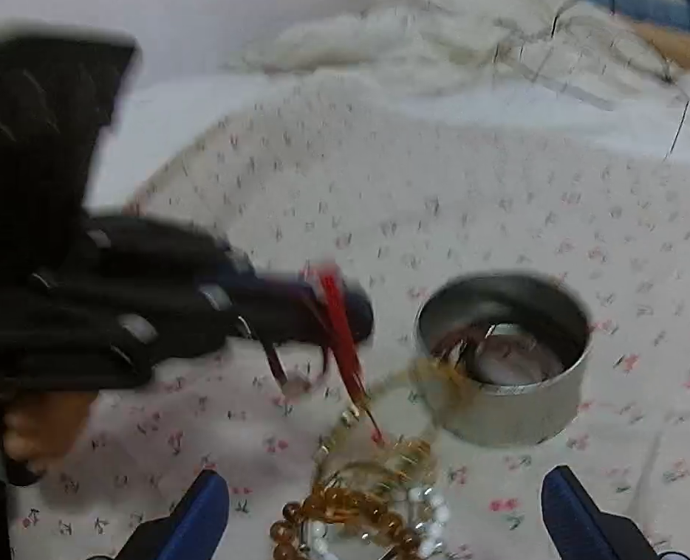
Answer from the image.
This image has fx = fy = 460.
Measured from the camera, pixel column 10, row 350 is 9.8 cm away.
The straight-line distance between pixel column 227, row 418 and pixel column 134, row 550 is 19.8 cm.
The z-distance from the camera to pixel column 134, row 550 is 7.6 cm.
As the crow flies, pixel column 645, row 498 to pixel column 326, row 302 is 17.7 cm.
Measured from the camera, pixel column 326, row 302 is 14.5 cm away.
